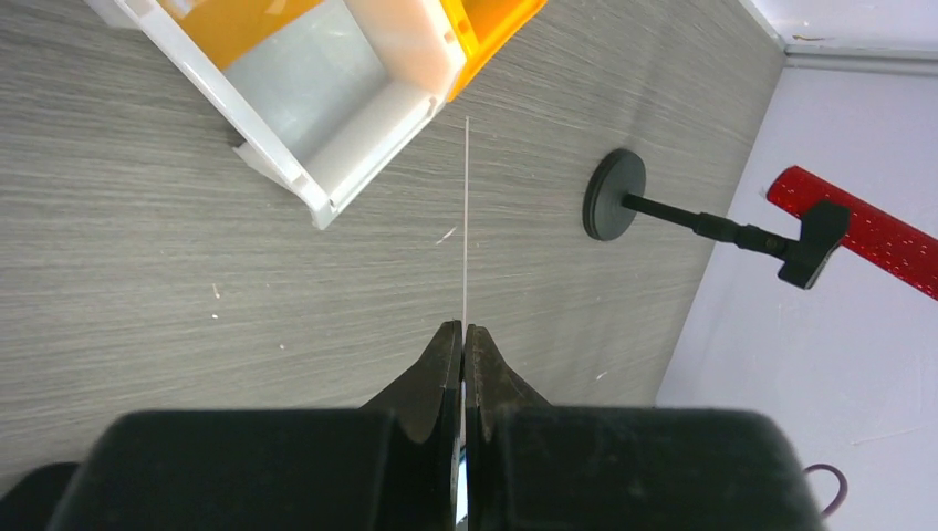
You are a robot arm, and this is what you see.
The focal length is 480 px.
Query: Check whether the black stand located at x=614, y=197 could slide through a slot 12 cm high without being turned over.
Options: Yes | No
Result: No
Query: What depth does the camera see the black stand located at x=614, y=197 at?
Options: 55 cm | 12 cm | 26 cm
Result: 55 cm
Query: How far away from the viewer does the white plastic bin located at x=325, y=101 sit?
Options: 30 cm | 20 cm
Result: 30 cm
